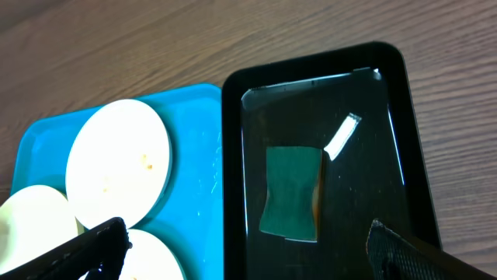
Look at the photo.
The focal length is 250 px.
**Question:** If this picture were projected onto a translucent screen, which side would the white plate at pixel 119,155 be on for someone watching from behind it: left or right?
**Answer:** Right

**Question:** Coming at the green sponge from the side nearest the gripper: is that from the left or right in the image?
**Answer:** Left

